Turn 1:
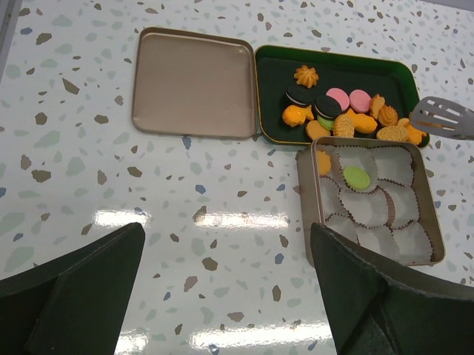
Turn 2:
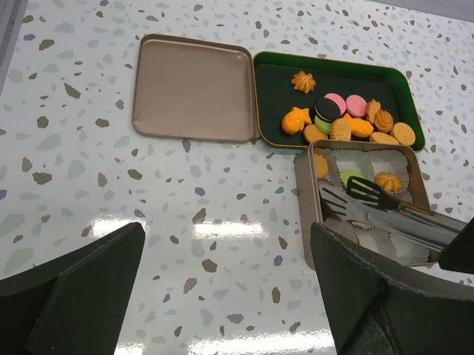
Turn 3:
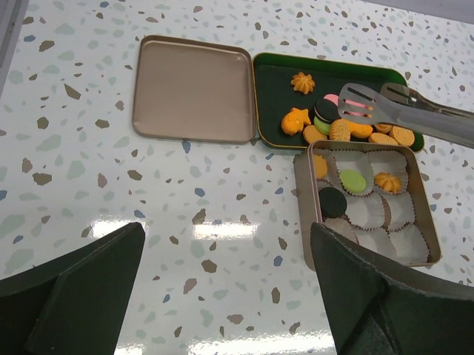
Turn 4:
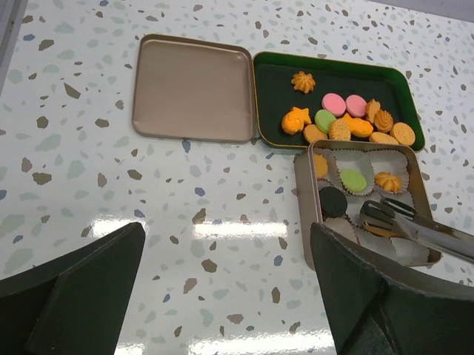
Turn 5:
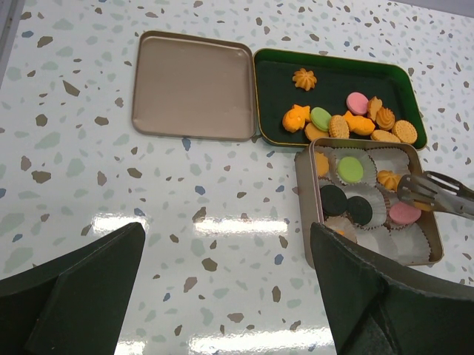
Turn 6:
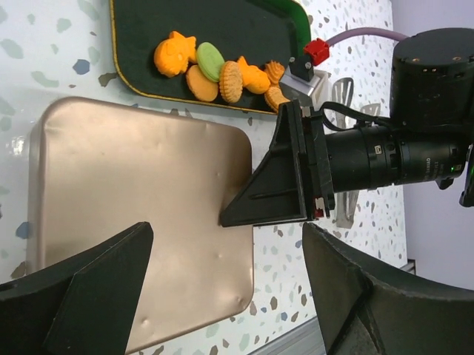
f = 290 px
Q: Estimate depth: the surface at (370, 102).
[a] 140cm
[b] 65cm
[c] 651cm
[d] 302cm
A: b
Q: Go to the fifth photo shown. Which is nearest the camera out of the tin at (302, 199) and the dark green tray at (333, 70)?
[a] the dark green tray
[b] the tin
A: b
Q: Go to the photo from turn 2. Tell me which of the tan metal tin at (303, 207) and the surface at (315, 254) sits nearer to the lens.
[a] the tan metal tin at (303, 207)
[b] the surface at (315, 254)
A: b
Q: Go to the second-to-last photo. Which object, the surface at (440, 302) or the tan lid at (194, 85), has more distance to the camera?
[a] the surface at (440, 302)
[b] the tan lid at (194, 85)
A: b
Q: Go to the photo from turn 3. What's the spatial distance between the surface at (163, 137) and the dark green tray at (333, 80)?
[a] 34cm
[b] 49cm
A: a
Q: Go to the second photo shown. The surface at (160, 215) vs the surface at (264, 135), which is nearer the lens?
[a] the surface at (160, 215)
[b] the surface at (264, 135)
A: a
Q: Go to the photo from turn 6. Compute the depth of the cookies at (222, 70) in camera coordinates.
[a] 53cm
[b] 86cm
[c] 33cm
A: c
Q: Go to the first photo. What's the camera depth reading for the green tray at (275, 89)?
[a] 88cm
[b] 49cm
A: b
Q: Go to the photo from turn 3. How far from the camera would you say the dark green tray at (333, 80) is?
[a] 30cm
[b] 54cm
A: b
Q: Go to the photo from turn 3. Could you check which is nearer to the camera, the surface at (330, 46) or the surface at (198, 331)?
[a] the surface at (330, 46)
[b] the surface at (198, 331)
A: b
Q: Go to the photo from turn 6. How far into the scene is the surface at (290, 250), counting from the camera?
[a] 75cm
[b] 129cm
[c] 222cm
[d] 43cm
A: d
